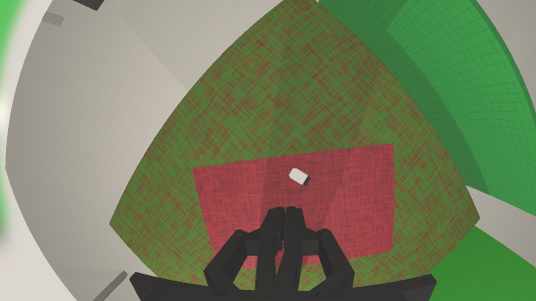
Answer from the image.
Along the gripper's pointing direction, the plug at (299, 176) lies ahead of the fingertips by 289 mm.
In the camera picture, the jaws need to travel toward point (216, 78) by going up.
Before approaching point (476, 34), the arm must first move 303 mm right and 235 mm up.
